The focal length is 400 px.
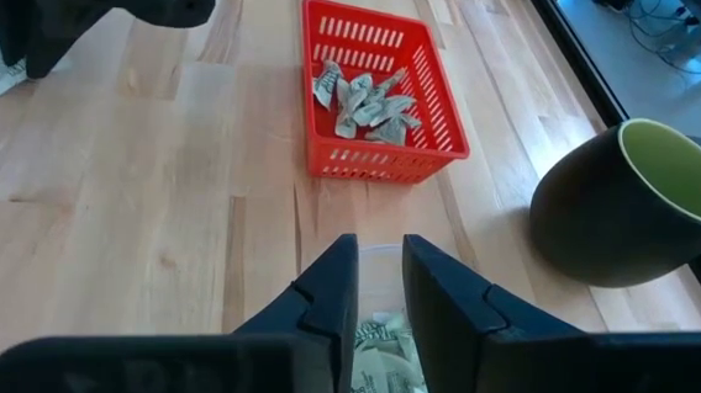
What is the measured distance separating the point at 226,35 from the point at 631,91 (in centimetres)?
271.1

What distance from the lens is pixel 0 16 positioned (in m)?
0.246

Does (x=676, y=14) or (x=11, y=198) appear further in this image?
(x=676, y=14)

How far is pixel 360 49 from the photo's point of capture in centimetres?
35.8

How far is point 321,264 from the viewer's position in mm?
87

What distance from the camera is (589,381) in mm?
38

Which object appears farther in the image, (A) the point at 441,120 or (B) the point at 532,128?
(B) the point at 532,128

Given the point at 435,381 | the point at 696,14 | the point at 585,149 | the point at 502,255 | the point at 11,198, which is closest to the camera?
the point at 435,381

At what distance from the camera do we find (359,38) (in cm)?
35.1

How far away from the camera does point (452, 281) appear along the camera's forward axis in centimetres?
7.8

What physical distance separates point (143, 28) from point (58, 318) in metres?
0.236

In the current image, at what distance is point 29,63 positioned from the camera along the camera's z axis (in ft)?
0.856

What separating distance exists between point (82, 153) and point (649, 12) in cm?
399.1

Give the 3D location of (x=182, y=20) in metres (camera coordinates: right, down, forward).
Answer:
(-0.101, -0.106, 0.238)

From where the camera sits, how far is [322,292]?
0.073 m

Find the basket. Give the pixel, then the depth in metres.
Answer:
[365, 96], 0.332 metres

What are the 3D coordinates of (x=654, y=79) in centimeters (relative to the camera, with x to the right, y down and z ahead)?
(193.6, -74.5, 252.2)

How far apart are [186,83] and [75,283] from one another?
0.166 m
